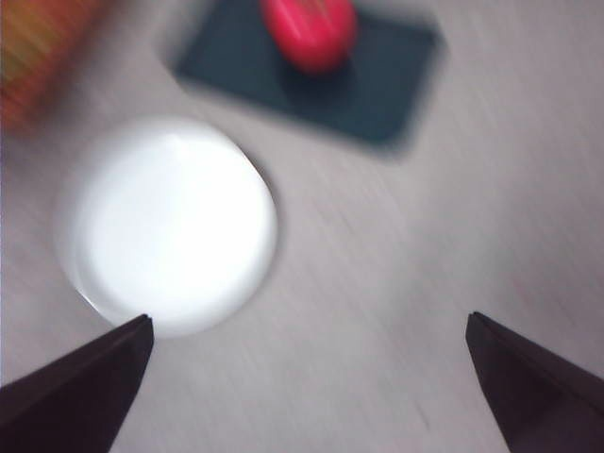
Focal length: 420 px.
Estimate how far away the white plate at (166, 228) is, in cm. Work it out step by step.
True size ≈ 18.6 cm
Edges: (87, 299), (243, 154)
Size in the image = √((243 − 87)² + (299 − 154)²) = 213 px
Distance from the camera = focal length × true size ÷ size in the image = 420 × 18.6 ÷ 213 = 36.7 cm
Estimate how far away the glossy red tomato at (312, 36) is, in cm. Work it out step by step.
True size ≈ 8.2 cm
Edges: (272, 36), (355, 36)
Size in the image = 355 − 272 = 83 px
Distance from the camera = focal length × true size ÷ size in the image = 420 × 8.2 ÷ 83 = 41.5 cm
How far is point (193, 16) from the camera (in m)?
0.49
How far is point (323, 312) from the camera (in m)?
0.37
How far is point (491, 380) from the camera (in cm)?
10.8
